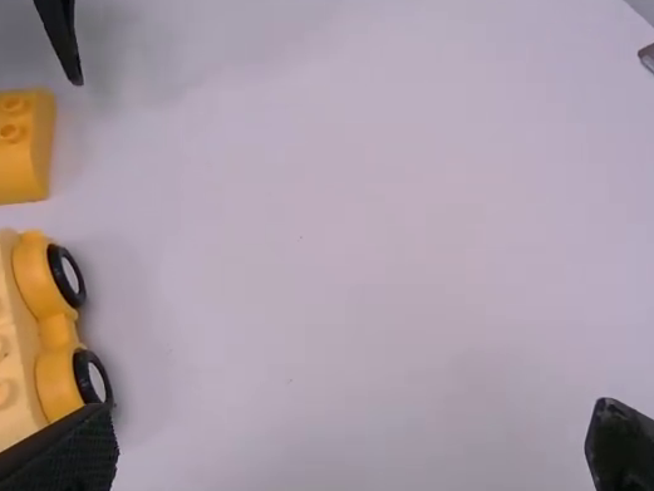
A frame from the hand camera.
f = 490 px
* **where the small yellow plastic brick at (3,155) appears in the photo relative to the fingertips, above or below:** above
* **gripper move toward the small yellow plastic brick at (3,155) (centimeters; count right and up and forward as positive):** (-15.6, 1.5, 14.5)
